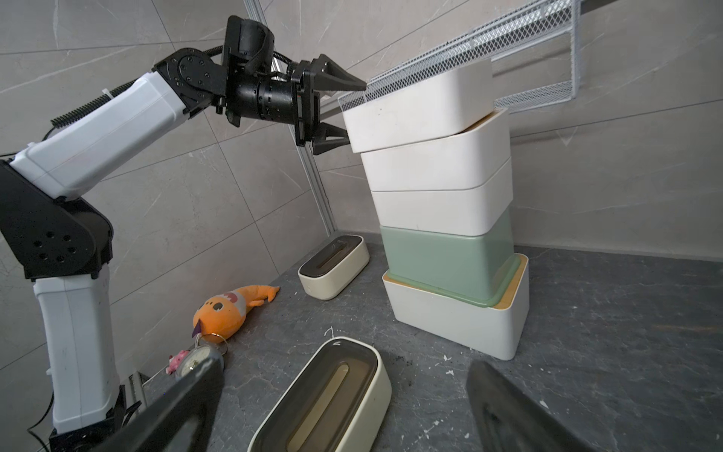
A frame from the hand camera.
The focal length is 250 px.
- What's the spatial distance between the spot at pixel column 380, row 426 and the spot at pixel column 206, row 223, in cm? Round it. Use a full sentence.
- Between the spot at pixel column 380, row 426 and the spot at pixel column 206, row 223, the distance is 66 cm.
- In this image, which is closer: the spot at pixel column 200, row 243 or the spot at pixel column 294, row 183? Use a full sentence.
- Between the spot at pixel column 294, row 183 and the spot at pixel column 200, row 243, the nearer to the camera turns out to be the spot at pixel column 200, row 243.
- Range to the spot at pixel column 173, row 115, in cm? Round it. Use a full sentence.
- The distance between the camera and the spot at pixel column 173, row 115 comes out to 31 cm.
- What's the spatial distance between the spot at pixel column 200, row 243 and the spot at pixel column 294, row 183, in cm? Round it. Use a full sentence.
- Between the spot at pixel column 200, row 243 and the spot at pixel column 294, row 183, the distance is 36 cm.
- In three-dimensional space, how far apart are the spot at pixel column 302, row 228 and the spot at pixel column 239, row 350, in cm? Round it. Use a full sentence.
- The real-world distance between the spot at pixel column 302, row 228 and the spot at pixel column 239, row 350 is approximately 47 cm.
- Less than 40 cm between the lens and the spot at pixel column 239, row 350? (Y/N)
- N
